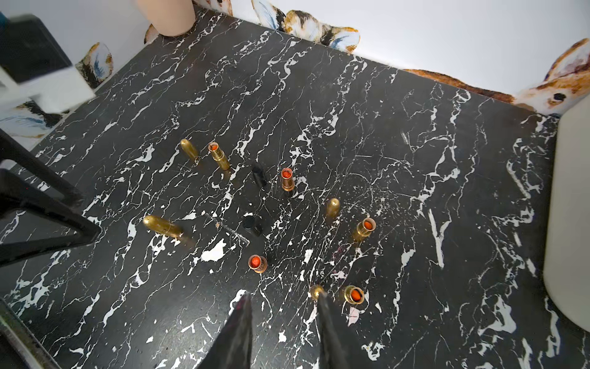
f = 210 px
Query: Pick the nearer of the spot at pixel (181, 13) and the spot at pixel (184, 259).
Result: The spot at pixel (184, 259).
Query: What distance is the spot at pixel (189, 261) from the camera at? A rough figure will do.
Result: ~12 in.
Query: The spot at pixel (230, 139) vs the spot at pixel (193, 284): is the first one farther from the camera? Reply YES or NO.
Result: YES.
